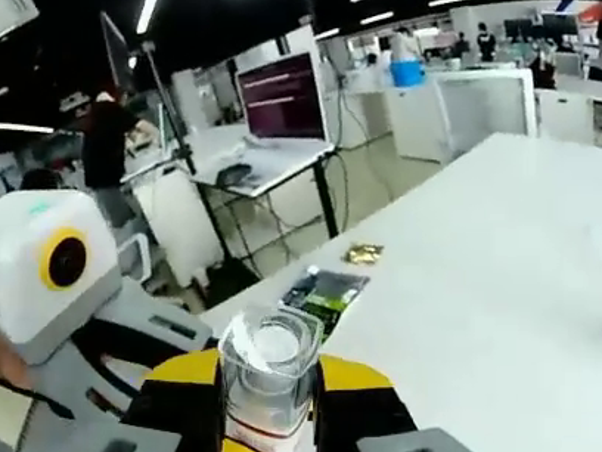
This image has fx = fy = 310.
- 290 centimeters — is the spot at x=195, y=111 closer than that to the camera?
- No
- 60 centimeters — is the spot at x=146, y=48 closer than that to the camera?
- No
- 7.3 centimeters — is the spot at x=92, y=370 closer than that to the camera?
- No
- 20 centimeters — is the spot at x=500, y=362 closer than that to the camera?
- No
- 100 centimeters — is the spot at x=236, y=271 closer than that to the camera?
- No
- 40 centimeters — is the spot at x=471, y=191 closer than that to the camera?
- No
